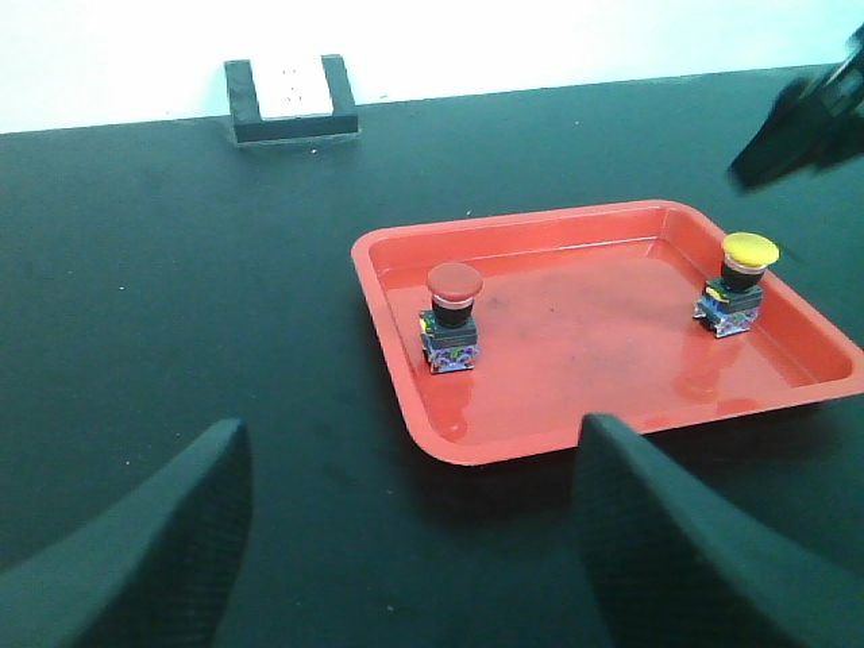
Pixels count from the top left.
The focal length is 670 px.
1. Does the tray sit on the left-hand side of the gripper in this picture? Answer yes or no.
No
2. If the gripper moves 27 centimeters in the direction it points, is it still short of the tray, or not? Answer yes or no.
Yes
